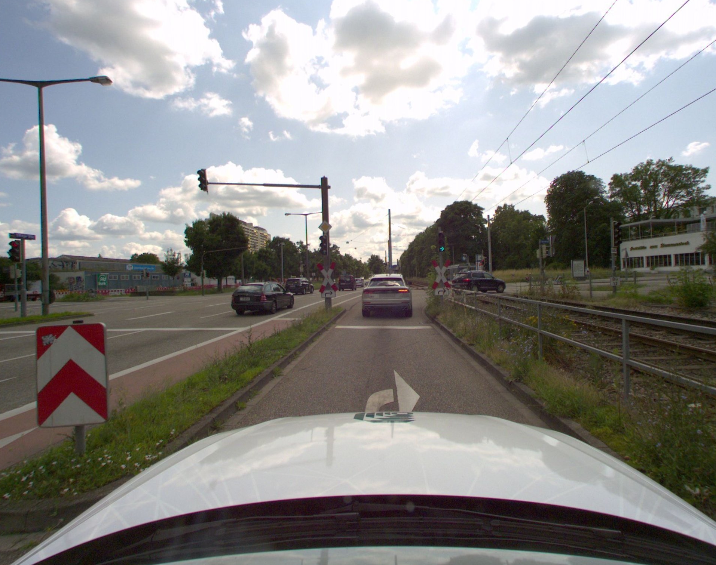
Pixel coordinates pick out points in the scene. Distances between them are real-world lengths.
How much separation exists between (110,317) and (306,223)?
110 ft

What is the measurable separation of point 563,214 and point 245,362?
67.3m

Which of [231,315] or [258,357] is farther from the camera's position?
[231,315]

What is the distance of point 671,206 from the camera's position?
2250 inches

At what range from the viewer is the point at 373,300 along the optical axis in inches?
531

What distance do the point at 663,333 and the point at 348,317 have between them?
9.55 metres

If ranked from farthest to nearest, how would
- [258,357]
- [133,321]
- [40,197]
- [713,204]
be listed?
1. [713,204]
2. [40,197]
3. [133,321]
4. [258,357]

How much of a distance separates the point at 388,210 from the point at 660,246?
36374 mm

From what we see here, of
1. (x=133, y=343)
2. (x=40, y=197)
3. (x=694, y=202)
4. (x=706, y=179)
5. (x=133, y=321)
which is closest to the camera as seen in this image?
(x=133, y=343)

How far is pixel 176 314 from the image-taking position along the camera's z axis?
17.3 metres

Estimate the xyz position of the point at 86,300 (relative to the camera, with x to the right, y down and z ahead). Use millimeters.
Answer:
(-28560, 1836, 39932)

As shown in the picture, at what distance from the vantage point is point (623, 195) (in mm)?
59112

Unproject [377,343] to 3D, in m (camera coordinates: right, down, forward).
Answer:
(0.46, 1.41, 8.48)

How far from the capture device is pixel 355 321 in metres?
13.0

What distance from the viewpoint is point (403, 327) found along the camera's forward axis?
11414 millimetres

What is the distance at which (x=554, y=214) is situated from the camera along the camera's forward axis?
203 ft

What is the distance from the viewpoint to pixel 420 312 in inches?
613

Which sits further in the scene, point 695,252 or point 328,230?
point 695,252

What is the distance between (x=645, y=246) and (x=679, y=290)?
47.3 m

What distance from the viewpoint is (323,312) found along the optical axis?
14.6 m

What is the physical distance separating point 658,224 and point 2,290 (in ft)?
289

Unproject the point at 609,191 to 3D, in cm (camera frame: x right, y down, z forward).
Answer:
(4292, -1523, 5920)

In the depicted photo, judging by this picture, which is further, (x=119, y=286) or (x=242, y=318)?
(x=119, y=286)
